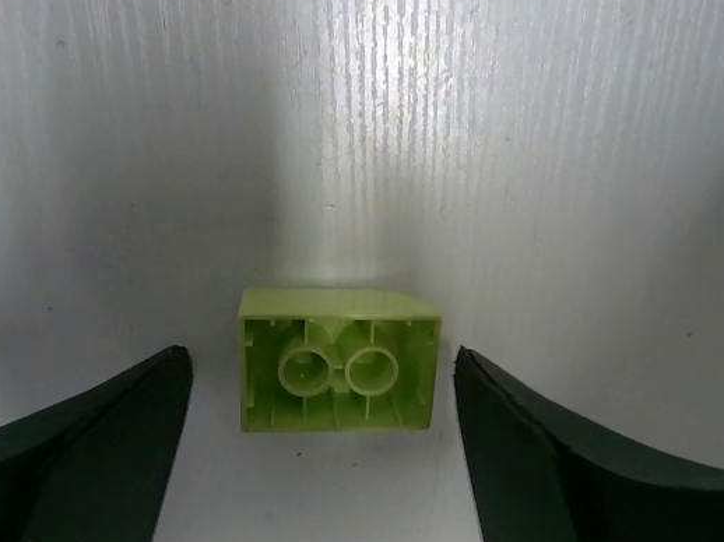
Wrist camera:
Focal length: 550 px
The 3D distance between pixel x=186, y=204 and pixel x=611, y=405 comes to 13.7 centimetres.
The distance from the camera to pixel x=284, y=356 is 12.7 centimetres.
Measured in 3D, the distance from pixel x=639, y=470 to pixel x=284, y=356 is 7.8 centimetres.
Of pixel x=186, y=204 and pixel x=611, y=405, the more remote from the camera is pixel x=611, y=405.
Measured in 3D, the distance from pixel x=185, y=41 to pixel x=116, y=42 is 1.5 centimetres.
